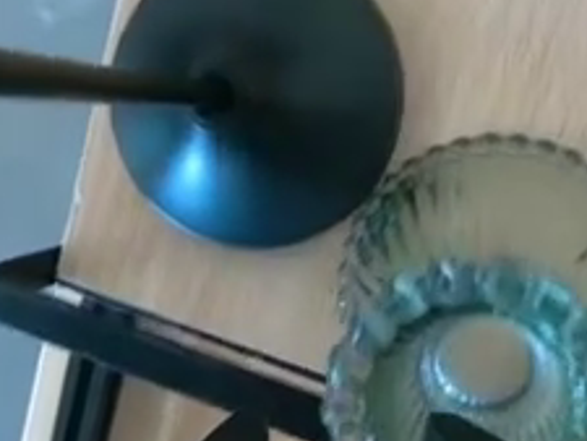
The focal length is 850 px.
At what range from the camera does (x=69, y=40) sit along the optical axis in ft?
4.175

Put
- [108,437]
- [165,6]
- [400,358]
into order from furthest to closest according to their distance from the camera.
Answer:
1. [108,437]
2. [165,6]
3. [400,358]

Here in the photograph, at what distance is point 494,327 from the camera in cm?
15.5

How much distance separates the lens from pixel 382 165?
7.34 inches

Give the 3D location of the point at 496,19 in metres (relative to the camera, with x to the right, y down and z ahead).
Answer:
(0.043, -0.043, 0.187)

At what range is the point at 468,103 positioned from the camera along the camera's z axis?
18.9 cm

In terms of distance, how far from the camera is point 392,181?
189 millimetres

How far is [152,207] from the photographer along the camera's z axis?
20.9 cm

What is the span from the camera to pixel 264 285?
204 mm

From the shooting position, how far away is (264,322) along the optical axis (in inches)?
8.09

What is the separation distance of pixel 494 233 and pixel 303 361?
2.44 inches

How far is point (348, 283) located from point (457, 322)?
1.30 inches

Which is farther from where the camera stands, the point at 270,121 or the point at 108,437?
the point at 108,437

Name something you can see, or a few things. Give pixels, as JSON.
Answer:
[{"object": "ribbed clear glass holder", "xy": [491, 340]}]

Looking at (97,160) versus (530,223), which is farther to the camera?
(97,160)

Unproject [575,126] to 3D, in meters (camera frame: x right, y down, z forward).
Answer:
(0.060, -0.020, 0.185)

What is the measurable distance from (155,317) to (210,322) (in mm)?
15

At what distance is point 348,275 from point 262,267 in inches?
1.05
